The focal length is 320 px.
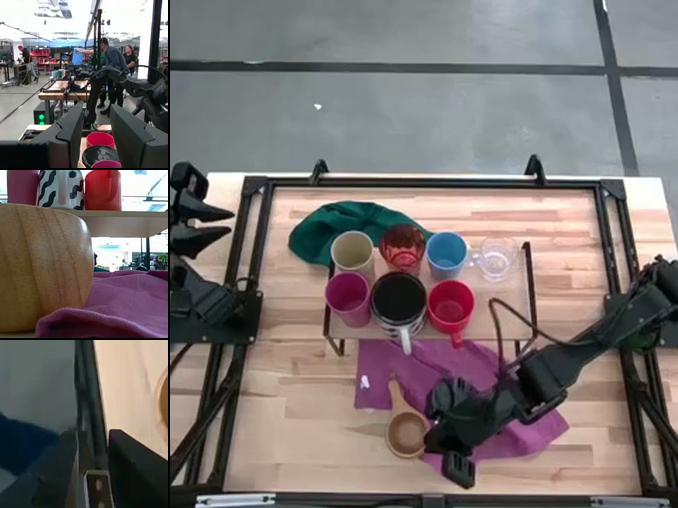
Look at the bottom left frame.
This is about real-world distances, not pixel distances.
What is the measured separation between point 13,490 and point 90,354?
0.297 metres

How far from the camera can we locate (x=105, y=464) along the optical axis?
320 mm

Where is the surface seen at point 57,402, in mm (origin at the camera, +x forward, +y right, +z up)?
(1374, -114, 93)

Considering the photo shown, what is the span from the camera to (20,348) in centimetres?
153.5

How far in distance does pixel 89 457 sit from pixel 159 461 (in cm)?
22.5

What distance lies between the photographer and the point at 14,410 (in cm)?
148.3

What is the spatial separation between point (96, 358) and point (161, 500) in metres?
0.293

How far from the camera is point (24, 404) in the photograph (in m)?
1.459

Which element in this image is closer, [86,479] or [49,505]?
[49,505]

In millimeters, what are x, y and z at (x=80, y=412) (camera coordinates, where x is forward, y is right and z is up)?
(332, -4, 12)

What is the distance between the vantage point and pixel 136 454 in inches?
3.37

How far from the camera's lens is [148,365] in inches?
12.39

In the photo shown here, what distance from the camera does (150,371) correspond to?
31.3cm

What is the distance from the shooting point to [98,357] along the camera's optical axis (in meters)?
0.344

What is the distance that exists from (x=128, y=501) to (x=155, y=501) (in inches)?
0.73

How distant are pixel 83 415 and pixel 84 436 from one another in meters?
0.029

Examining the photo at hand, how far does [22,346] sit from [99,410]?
1292 mm

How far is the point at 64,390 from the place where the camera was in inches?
53.82

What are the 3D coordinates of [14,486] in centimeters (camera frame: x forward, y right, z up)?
(6.7, -1.5, -1.3)
